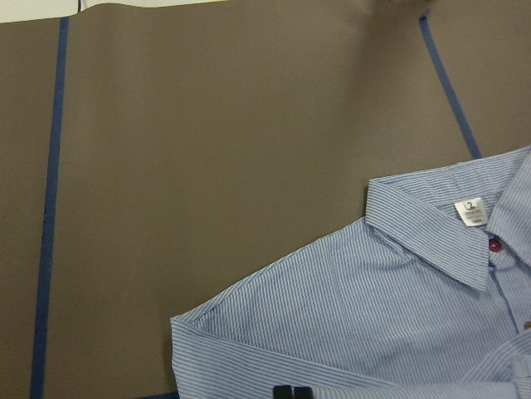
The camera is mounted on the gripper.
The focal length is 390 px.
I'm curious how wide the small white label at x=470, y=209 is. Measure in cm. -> 2.3 cm
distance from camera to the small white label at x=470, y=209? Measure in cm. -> 34.5 cm
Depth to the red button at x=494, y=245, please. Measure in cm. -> 33.1 cm
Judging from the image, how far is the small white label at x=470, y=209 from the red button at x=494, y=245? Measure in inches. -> 1.4 in
